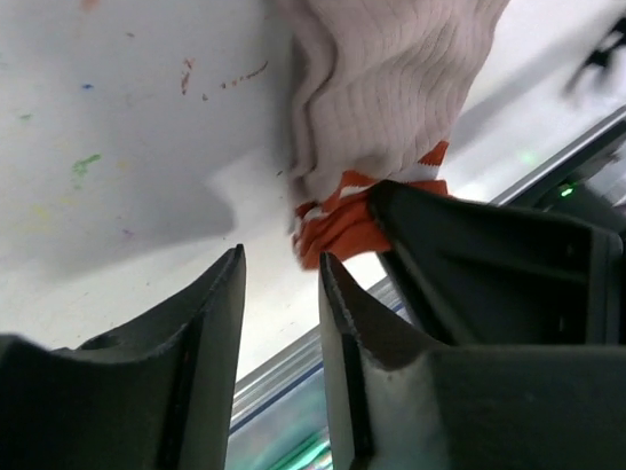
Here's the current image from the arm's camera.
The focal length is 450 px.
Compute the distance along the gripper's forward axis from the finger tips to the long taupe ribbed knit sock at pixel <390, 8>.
Roughly 25 millimeters.

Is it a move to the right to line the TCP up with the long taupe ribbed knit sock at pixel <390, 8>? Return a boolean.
true

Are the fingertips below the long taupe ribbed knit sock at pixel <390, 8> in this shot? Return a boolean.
True.

